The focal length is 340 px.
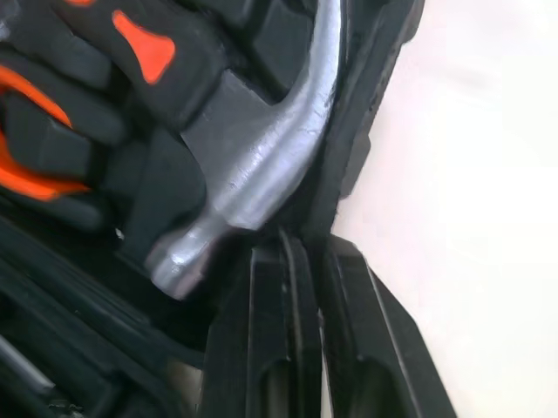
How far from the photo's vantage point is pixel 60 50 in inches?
4.63

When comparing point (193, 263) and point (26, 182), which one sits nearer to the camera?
point (193, 263)

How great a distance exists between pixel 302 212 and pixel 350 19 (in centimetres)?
5.1

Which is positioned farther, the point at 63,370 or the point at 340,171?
the point at 63,370

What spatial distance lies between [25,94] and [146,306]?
8.8 cm

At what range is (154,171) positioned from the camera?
118 millimetres

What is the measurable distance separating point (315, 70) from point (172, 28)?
0.153 ft

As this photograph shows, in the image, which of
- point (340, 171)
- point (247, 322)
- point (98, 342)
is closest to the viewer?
point (247, 322)

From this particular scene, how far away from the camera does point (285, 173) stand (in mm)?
91

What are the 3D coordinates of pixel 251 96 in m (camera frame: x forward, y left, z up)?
(0.097, 0.007, 0.032)

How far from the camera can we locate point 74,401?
11.3 cm

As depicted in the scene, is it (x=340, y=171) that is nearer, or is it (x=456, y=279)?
(x=340, y=171)

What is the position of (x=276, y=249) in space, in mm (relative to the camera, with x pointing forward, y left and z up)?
(85, 0, -10)

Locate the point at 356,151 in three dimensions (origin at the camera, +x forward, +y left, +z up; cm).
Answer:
(9.3, -2.1, 1.5)

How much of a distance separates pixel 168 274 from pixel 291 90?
0.06 metres

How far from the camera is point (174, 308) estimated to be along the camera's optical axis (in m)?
0.11

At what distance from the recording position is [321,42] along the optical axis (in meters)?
0.09

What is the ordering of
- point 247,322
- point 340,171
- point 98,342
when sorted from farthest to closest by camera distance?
point 98,342 → point 340,171 → point 247,322

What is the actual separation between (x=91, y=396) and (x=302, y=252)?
9.0 cm

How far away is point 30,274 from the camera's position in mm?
122

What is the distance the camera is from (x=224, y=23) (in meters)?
0.10

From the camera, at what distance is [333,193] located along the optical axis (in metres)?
0.09

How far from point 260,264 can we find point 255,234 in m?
0.02
